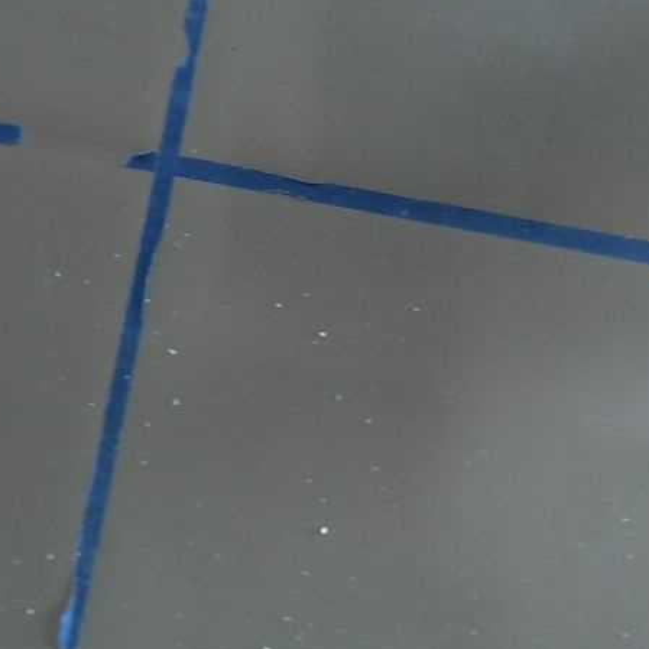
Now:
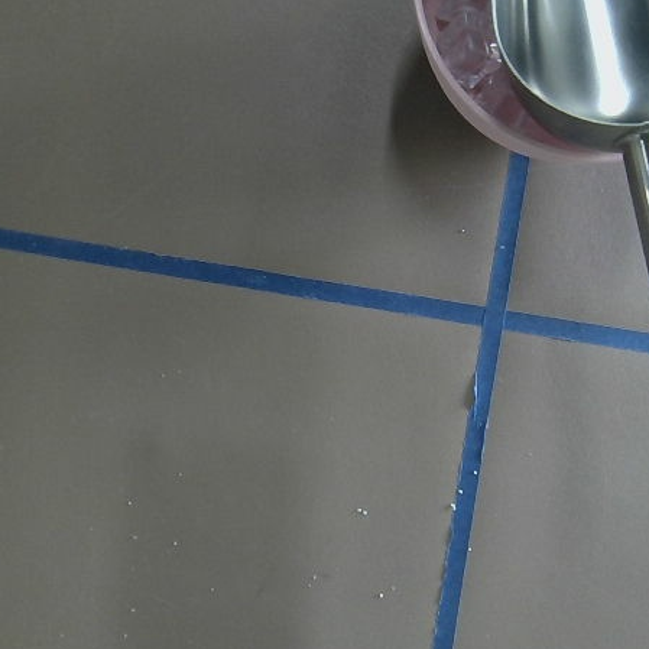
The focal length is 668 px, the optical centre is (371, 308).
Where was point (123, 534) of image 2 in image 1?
[619, 553]
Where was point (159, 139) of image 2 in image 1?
out of view
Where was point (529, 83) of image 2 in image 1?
out of view
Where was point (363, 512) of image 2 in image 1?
out of view
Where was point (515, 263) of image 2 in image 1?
out of view
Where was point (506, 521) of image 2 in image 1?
out of view
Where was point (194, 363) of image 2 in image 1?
out of view
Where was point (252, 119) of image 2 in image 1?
out of view
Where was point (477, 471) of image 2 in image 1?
out of view
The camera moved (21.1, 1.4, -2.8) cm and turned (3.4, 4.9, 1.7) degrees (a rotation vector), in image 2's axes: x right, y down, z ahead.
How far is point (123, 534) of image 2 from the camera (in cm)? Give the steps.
Match in image 1: (619, 553)
Lens distortion: small
With the camera's turn undone = (619, 553) rotated by (-3.4, -4.9, -1.7) degrees = (568, 585)
Shift in x = 568 - 123 = 445 px
Pixels from centre = 568 - 371 = 197 px
Depth = (focal length · move right - pixels from centre · move ahead) / shift = (668 · 21.1 - 197 · (-2.8)) / 445 = (14094.8 - (-551.6)) / 445 = 14646.4 / 445 = 32.9 cm
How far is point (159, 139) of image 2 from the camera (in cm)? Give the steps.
Match in image 1: out of view, so can't triangulate
Depth ≈ 33.6 cm
